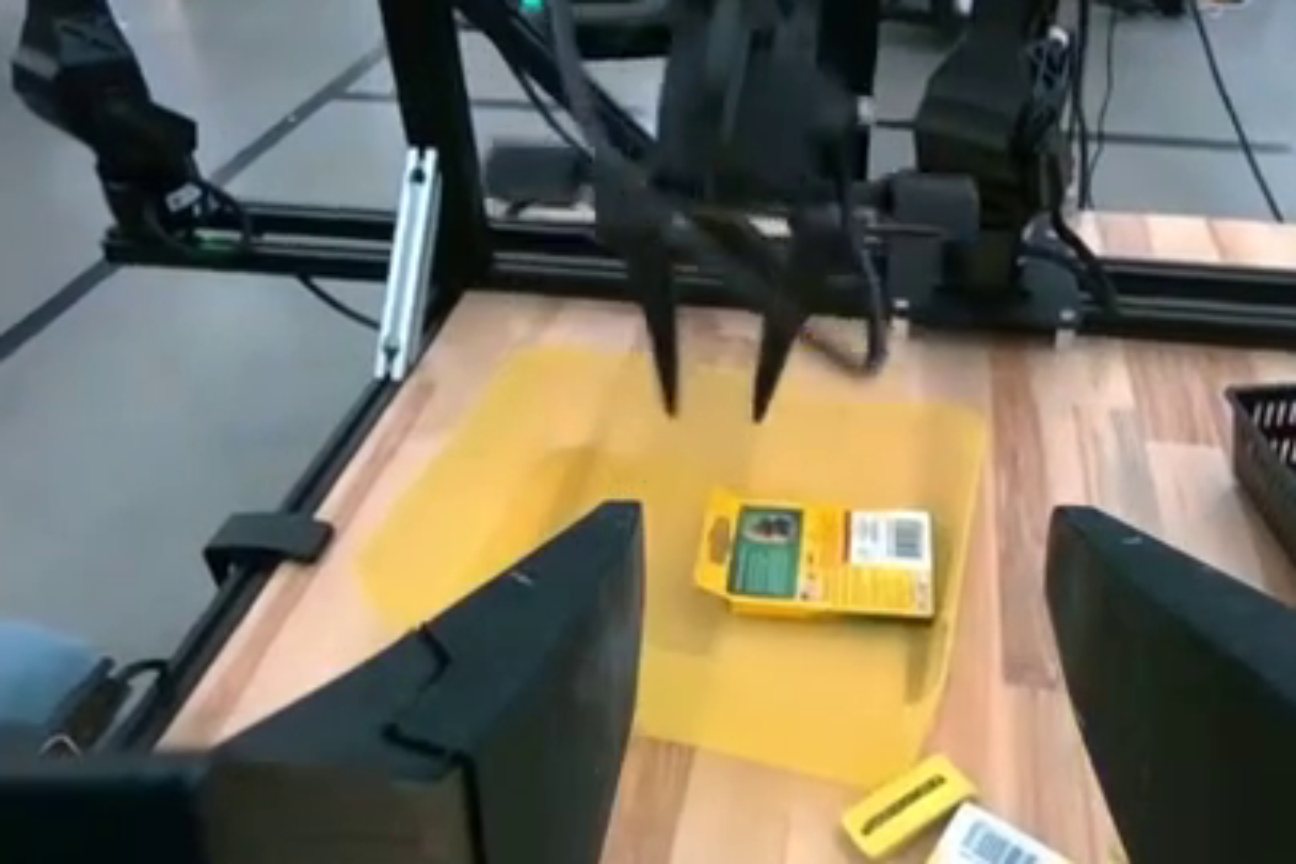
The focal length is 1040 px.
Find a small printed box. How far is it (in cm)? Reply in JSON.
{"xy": [801, 558], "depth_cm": 51.7}
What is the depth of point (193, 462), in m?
1.78
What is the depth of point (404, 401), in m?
0.64
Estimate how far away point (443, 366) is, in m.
0.67
